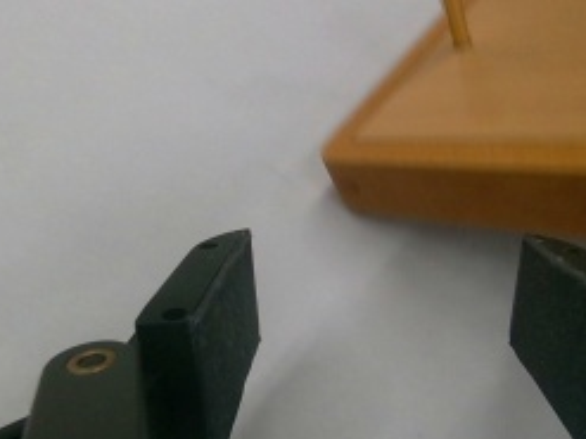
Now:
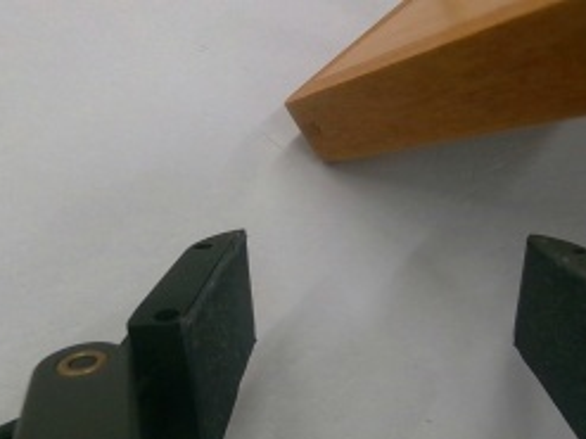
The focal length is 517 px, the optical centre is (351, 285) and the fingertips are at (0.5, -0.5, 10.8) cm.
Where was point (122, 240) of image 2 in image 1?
[136, 261]
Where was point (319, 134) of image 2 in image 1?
[355, 190]
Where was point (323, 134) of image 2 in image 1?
[360, 190]
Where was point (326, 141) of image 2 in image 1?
[360, 195]
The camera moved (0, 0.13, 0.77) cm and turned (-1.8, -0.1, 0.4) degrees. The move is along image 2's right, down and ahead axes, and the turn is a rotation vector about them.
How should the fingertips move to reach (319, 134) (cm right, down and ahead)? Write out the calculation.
In image 1: (355, 190)
Lens distortion: too large to triangulate
Depth ≈ 14.0 cm
Right of the camera = (x − centre x) × depth ÷ focal length = (319 − 351) × 14.0 ÷ 517 = -0.9 cm
Down from the camera = (y − centre y) × depth ÷ focal length = (134 − 285) × 14.0 ÷ 517 = -4.1 cm
From the fingertips = (right, down, depth) − fingertips = (-0.9, -4.1, 14.0) − (0.5, -0.5, 10.8) = (-1.4, -3.6, 3.2) cm
Between the fingers? no
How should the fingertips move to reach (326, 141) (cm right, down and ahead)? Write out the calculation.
In image 1: (360, 195)
Lens distortion: too large to triangulate
Depth ≈ 14.0 cm
Right of the camera = (x − centre x) × depth ÷ focal length = (326 − 351) × 14.0 ÷ 517 = -0.7 cm
Down from the camera = (y − centre y) × depth ÷ focal length = (141 − 285) × 14.0 ÷ 517 = -3.9 cm
From the fingertips = (right, down, depth) − fingertips = (-0.7, -3.9, 14.0) − (0.5, -0.5, 10.8) = (-1.2, -3.4, 3.2) cm
Between the fingers? no
